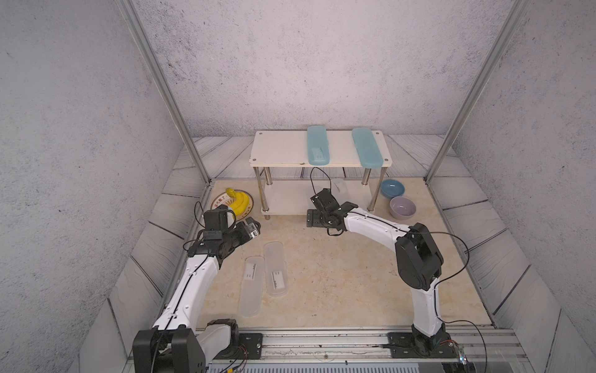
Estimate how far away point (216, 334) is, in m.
0.582
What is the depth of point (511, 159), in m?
0.774
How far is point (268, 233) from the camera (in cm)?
103.7
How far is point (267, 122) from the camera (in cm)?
103.4
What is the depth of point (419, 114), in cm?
100.4
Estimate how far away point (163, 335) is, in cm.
41.0
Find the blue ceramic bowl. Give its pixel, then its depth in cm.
(390, 188), 116.9 cm
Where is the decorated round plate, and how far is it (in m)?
(222, 199), 1.145 m
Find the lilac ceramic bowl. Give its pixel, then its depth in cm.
(401, 208), 107.7 cm
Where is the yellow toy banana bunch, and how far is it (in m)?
(239, 203), 1.065 m
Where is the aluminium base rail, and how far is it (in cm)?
(485, 350), 72.0 cm
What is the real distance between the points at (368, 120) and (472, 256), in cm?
70.9
